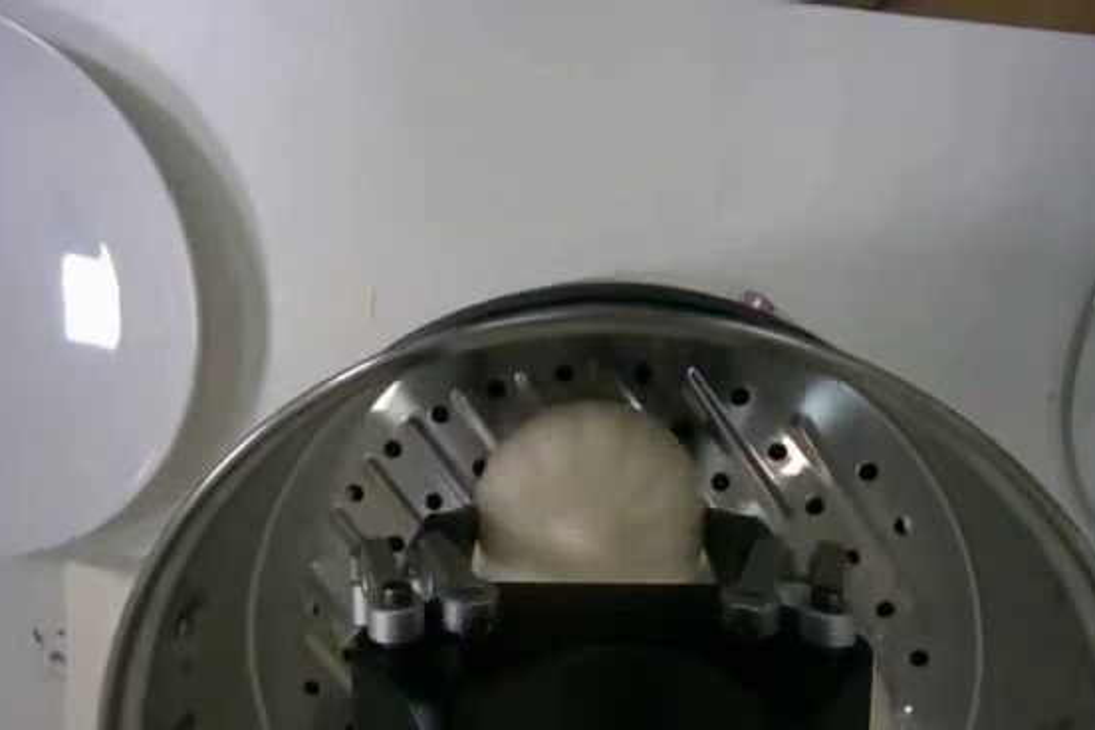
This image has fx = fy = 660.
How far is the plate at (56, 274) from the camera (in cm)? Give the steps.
Physical span ≈ 28.5 cm
Opposite edges: (57, 52), (57, 544)
Span in pixels = 544 − 52 = 492 px
Distance from the camera = focal length × physical span / span in pixels = 660 × 28.5 / 492 = 38.2 cm
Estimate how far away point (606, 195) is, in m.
0.36
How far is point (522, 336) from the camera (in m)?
0.16
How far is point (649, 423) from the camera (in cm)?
23.9
